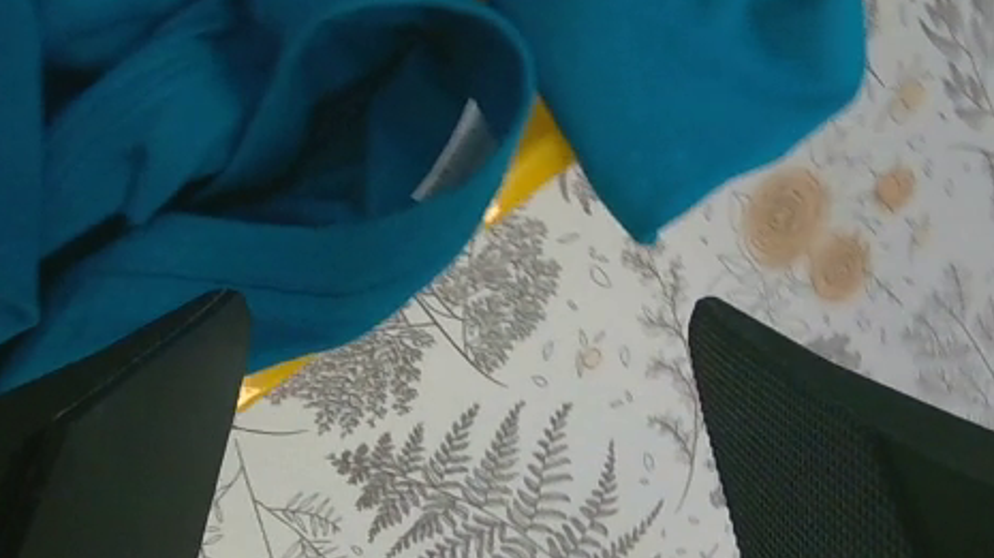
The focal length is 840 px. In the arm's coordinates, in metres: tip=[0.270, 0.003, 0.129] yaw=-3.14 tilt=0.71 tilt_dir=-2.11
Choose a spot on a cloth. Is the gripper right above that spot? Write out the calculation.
Cloth: pixel (116, 84)
Going straight down, the gripper lands at: (398, 259)
Gap right in the image ≈ -0.051 m
Gap up in the image ≈ 0.036 m
Image right, in the arm's axes = (cos(yaw), sin(yaw)) = (cos(-3.14), sin(-3.14)) = (-1.000, -0.002)
Image up, in the arm's axes = (-sin(yaw), cos(yaw)) = (0.002, -1.000)
Move = gap right × image right + gap up × image up = -0.051 × (-1.000, -0.002) + 0.036 × (0.002, -1.000) = (0.051, -0.036) m
New position = tip + move = (0.270, 0.003) + (0.051, -0.036) = (0.321, -0.033) m
Length of the move = √(0.051² + (-0.036)²) = 0.062 m
Lined up (within 0.02 m)? 0.062 ≥ 0.02, so no
